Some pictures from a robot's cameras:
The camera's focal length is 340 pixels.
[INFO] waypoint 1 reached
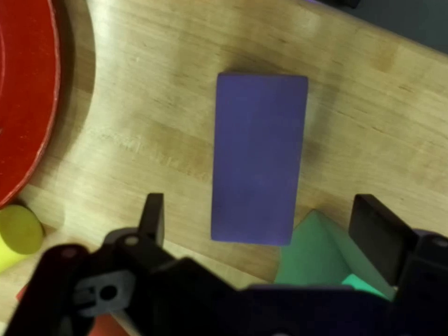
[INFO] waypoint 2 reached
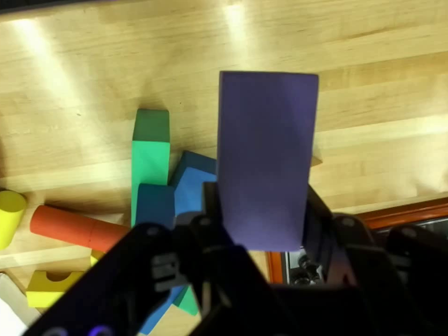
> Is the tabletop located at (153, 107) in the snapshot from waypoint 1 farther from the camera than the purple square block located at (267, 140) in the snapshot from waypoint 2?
yes
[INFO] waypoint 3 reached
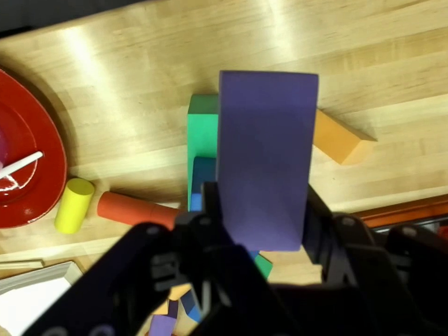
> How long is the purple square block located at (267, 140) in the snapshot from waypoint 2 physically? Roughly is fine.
about 7 centimeters
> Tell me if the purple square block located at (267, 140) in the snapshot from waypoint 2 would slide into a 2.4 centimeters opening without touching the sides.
no
